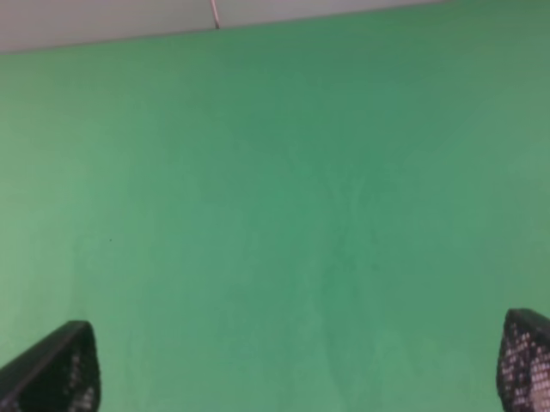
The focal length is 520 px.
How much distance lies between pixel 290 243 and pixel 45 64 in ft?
1.387

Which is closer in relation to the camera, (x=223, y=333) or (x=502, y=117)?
(x=223, y=333)

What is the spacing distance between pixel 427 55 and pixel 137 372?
1.403ft

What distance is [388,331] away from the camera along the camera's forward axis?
1.203 ft

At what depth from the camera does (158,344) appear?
38.7cm

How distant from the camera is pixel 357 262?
0.407 meters

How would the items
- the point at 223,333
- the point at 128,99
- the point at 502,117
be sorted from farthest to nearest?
the point at 128,99, the point at 502,117, the point at 223,333

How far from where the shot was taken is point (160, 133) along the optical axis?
1.775 feet

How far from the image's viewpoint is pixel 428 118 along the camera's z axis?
1.635 ft

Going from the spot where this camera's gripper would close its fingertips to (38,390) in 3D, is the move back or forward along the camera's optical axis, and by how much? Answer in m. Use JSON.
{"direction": "back", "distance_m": 0.026}

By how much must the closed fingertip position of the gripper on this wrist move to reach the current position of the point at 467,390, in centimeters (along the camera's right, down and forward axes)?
(11.9, 8.5, 21.4)

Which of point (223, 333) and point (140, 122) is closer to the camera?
point (223, 333)

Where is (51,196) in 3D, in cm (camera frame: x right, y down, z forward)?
(-21.4, -1.2, 50.4)

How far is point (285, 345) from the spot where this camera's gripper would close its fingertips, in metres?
0.260

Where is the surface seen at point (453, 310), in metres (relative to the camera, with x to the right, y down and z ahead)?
(0.128, 0.071, 0.370)

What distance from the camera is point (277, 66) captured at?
586 millimetres

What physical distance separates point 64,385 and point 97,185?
42.7cm

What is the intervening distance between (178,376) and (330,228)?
16.6cm

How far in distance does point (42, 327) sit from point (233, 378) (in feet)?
0.536

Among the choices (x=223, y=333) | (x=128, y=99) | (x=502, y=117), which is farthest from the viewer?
(x=128, y=99)

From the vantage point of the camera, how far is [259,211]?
1.494 feet

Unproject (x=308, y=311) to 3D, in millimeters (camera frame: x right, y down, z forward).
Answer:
(26, 76, 386)

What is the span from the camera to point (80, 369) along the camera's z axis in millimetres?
110

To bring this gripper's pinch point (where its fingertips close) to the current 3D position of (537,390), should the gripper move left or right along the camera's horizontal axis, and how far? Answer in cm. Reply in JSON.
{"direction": "right", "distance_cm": 4.8}

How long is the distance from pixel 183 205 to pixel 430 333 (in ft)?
0.785

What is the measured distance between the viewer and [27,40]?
0.635m

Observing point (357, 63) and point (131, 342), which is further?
point (357, 63)
